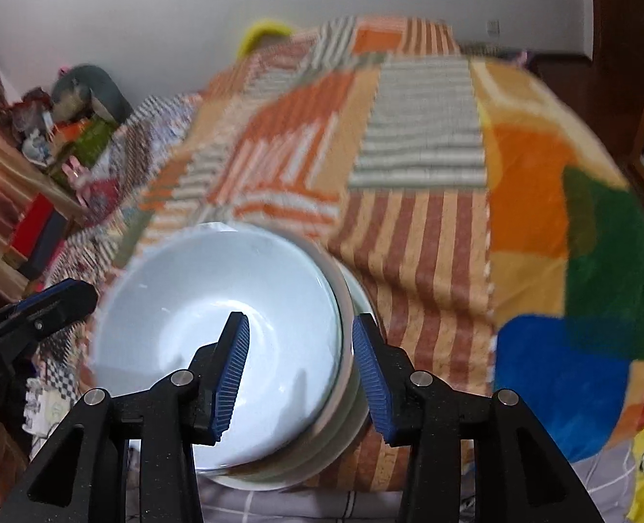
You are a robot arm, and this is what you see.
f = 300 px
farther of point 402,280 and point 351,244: Point 351,244
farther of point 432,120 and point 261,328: Point 432,120
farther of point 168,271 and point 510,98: Point 510,98
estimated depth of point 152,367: 16.6 centimeters
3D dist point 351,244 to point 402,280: 5.2 centimeters
